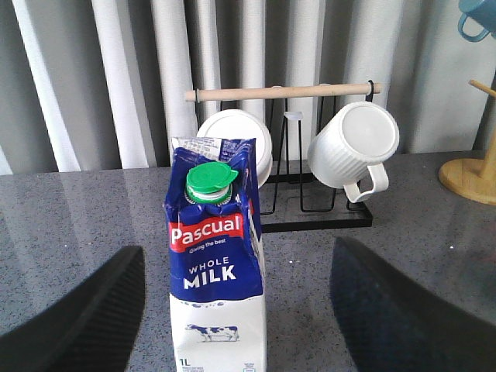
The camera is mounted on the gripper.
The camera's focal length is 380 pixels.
1. If the left half of the photo were blacked out, could you still see the cup?
yes
2. Which of the cup or the green cap near (211, 177) would a compact lightbox less easily hold for photographing?
the cup
3. Adding atmospheric haze in post, where far objects fade toward gray, which of the cup or the green cap near (211, 177) would fade more toward gray?
the cup
4. Which would more easily pass through a narrow gap, the cup or the green cap near (211, 177)?
the green cap
5. Taking horizontal pixel position as a number rising toward the right, does the cup score higher than the green cap near (211, 177)?
yes
